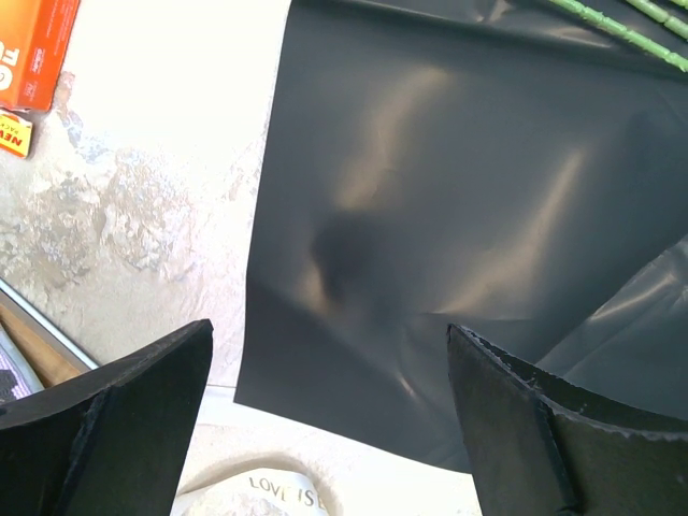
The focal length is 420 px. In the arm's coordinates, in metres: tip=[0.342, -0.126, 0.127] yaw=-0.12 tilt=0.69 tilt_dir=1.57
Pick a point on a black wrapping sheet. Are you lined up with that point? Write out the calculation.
Black wrapping sheet: at (476, 163)
Spot straight below the gripper: (352, 273)
Gap right in the picture ~ 0.072 m
Gap up in the picture ~ 0.066 m
Picture right, in the arm's axes = (cos(yaw), sin(yaw)) = (cos(-0.12), sin(-0.12)) = (0.993, -0.120)
Picture up, in the arm's axes = (-sin(yaw), cos(yaw)) = (0.120, 0.993)
Move = gap right * picture right + gap up * picture up = 0.072 * (0.993, -0.120) + 0.066 * (0.120, 0.993) = (0.079, 0.057) m
Target = tip + move = (0.342, -0.126) + (0.079, 0.057) = (0.421, -0.069) m
Length of the move = sqrt(0.079**2 + 0.057**2) = 0.097 m
Lined up (within 0.02 m)? 0.097 >= 0.02, so no
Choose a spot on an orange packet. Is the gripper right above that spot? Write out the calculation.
Orange packet: at (15, 129)
Spot straight below the gripper: (352, 273)
Gap right in the picture ~ -0.198 m
Gap up in the picture ~ 0.084 m
Picture right, in the arm's axes = (cos(yaw), sin(yaw)) = (cos(-0.12), sin(-0.12)) = (0.993, -0.120)
Picture up, in the arm's axes = (-sin(yaw), cos(yaw)) = (0.120, 0.993)
Move = gap right * picture right + gap up * picture up = -0.198 * (0.993, -0.120) + 0.084 * (0.120, 0.993) = (-0.187, 0.107) m
Target = tip + move = (0.342, -0.126) + (-0.187, 0.107) = (0.155, -0.019) m
Length of the move = sqrt((-0.187)**2 + 0.107**2) = 0.215 m
Lined up (within 0.02 m)? 0.215 >= 0.02, so no
